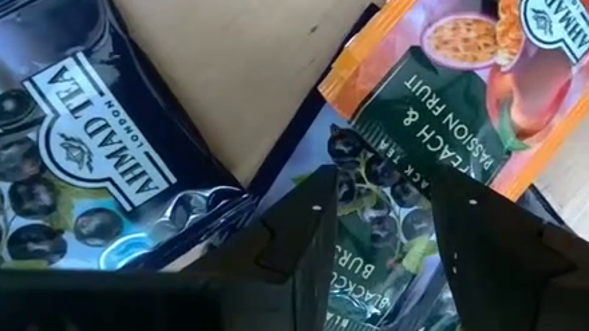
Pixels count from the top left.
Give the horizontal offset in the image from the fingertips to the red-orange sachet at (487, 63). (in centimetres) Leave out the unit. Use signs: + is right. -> +3.0
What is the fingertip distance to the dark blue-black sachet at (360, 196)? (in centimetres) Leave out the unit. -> 0.4
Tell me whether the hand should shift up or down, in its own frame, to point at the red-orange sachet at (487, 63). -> up
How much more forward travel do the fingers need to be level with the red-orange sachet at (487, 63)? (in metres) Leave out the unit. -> 0.012
